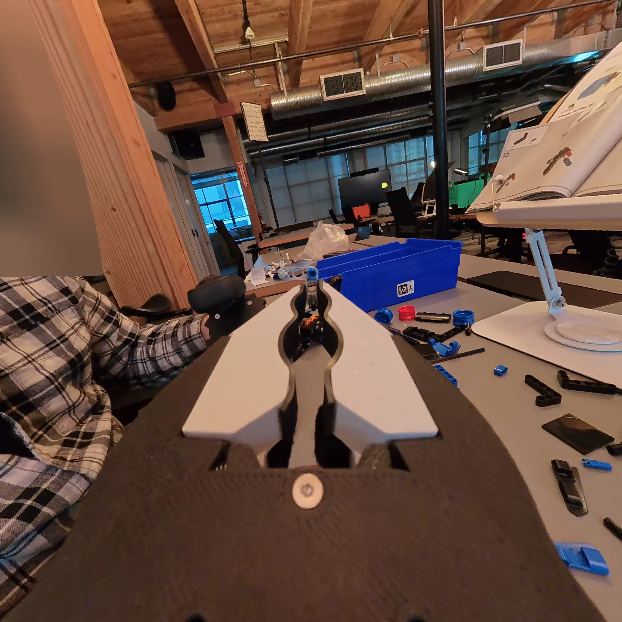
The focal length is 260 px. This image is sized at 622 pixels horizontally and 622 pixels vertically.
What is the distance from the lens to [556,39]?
4629 mm

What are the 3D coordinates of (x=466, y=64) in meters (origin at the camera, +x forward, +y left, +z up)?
(4.153, -2.477, 3.921)

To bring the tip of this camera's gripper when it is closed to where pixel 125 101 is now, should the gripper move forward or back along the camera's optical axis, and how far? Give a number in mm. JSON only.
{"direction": "forward", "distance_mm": 508}

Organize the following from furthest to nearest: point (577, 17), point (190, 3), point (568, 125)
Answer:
point (577, 17) → point (190, 3) → point (568, 125)

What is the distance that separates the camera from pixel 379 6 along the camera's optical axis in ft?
11.556

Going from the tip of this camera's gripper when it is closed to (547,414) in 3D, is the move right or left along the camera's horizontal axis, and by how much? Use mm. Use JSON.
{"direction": "right", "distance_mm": 223}

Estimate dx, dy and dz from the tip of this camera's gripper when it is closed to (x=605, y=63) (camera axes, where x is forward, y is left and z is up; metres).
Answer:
(0.198, -0.395, 0.317)

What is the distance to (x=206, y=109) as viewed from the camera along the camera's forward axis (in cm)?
428.6

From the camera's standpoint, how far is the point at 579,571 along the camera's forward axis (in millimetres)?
149

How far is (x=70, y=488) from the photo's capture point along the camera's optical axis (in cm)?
23.0

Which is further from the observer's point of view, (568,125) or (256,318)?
(568,125)

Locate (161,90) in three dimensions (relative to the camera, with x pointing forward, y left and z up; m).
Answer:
(3.956, 2.267, 3.337)

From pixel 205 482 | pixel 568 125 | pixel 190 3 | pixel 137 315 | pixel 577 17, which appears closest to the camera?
pixel 205 482

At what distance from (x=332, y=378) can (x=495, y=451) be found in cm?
4.2

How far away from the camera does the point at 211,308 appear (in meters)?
0.233

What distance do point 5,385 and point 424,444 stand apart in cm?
35.8

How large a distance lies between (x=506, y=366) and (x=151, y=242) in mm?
790

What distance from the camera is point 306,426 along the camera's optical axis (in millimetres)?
297

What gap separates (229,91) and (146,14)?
145.4 cm

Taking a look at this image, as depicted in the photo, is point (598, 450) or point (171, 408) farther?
point (598, 450)

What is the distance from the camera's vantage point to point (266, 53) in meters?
3.904

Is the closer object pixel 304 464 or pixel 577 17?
pixel 304 464

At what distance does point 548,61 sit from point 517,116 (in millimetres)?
4623

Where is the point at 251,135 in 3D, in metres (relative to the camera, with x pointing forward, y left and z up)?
(2.525, 0.575, 1.697)

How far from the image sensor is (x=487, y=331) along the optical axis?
0.394 meters

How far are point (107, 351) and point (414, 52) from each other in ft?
20.557

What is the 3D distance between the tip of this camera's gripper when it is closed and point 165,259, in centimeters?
68.7
